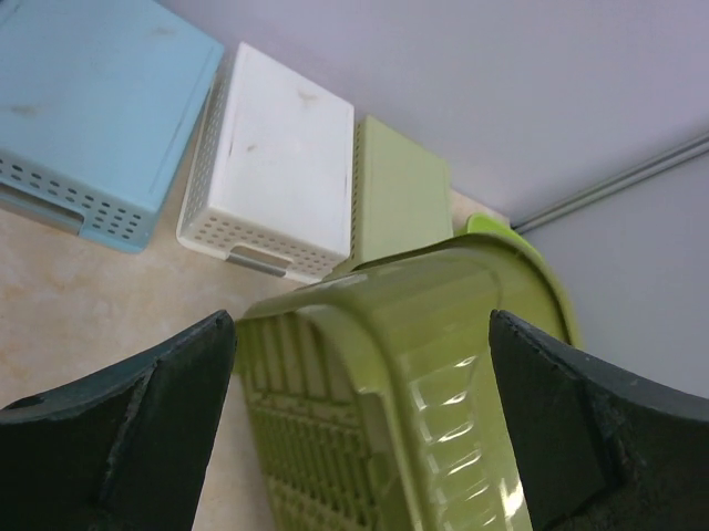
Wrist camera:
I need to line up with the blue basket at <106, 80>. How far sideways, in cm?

26.2 centimeters to the left.

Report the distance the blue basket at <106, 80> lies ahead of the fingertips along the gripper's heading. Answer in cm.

34.2 centimeters.

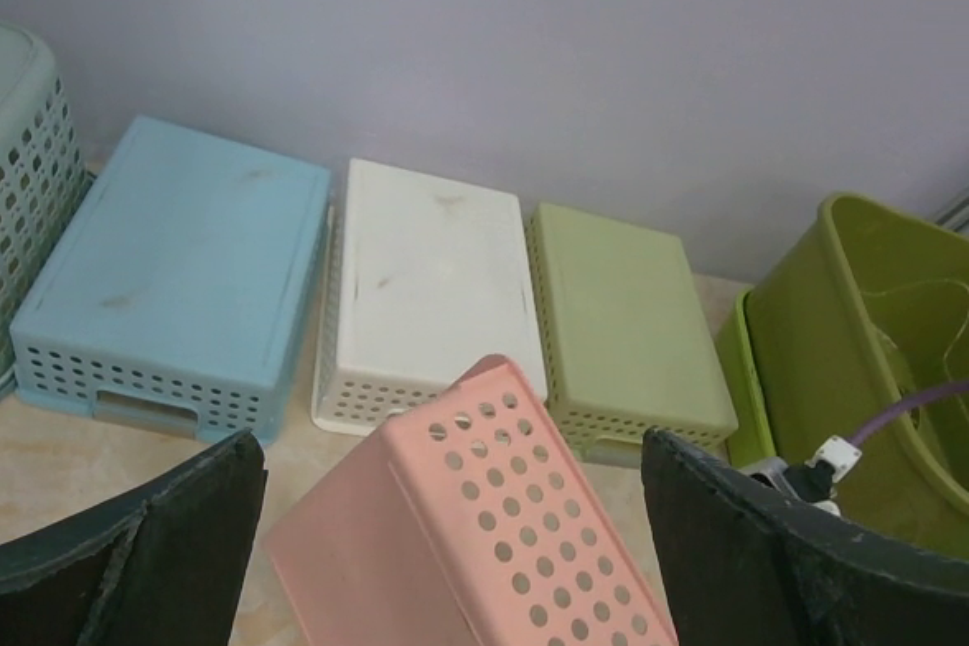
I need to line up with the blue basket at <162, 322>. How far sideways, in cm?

22.5 centimeters to the left.

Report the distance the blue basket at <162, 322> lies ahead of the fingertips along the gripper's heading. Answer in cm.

25.9 centimeters.

